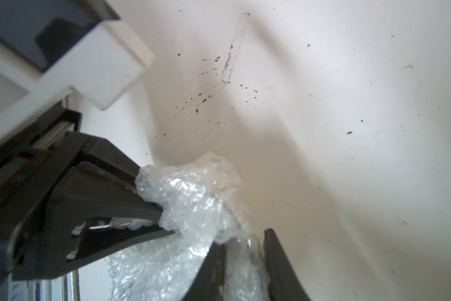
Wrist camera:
Q: In the wrist camera image, what side-to-side and up-down translation aligns the tool tip with the bubble wrap @ x=154, y=269?
A. right: 5.9cm / up: 3.6cm
B. right: 5.9cm / down: 3.6cm
C. left: 5.9cm / down: 3.6cm
D. left: 5.9cm / up: 3.6cm
A: C
Q: What's the forward offset of the bubble wrap @ x=154, y=269 from the fingertips along the tool axis?
A: 0.7cm
